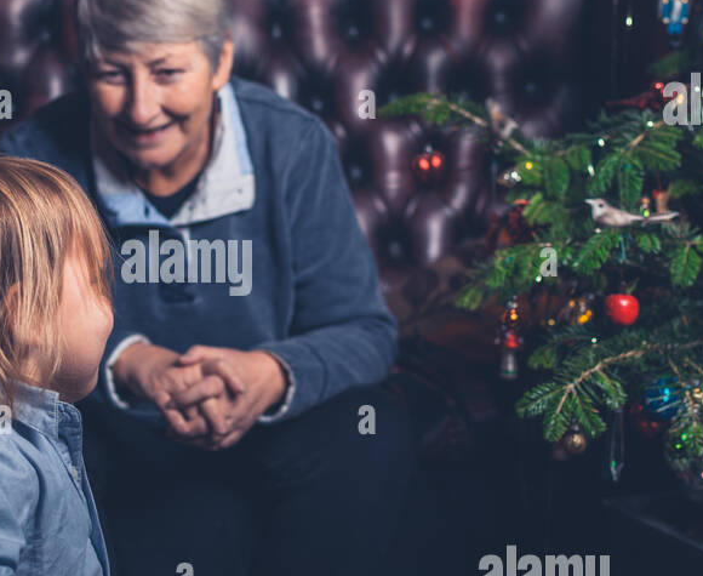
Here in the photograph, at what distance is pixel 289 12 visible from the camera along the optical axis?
2.56 meters

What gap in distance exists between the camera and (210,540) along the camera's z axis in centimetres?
176

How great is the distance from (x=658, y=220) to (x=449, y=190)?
0.77 m

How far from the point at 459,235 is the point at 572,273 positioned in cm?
63

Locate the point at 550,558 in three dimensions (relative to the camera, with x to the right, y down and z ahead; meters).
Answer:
(0.33, 0.45, 2.19)

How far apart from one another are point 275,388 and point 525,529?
0.59 m

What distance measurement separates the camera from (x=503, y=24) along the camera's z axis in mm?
2674

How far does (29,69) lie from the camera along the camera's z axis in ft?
7.80

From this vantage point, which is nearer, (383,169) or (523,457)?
(523,457)

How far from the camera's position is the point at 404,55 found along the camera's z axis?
8.61ft

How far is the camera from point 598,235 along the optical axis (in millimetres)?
1829

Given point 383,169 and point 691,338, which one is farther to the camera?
point 383,169

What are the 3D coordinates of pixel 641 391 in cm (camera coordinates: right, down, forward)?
(41, 15, 192)

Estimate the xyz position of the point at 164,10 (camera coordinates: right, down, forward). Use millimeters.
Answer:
(-258, -382, 1772)

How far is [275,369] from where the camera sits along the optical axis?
1833 millimetres

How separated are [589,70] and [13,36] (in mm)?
1132

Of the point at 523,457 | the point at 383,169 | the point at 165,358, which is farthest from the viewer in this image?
the point at 383,169

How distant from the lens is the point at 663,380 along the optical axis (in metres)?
1.83

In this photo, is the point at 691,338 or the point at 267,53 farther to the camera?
the point at 267,53

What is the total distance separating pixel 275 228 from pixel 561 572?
0.77 meters

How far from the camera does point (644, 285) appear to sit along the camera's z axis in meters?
2.01

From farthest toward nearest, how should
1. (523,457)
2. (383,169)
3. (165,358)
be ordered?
(383,169) > (523,457) > (165,358)

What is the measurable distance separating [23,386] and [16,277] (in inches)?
4.4
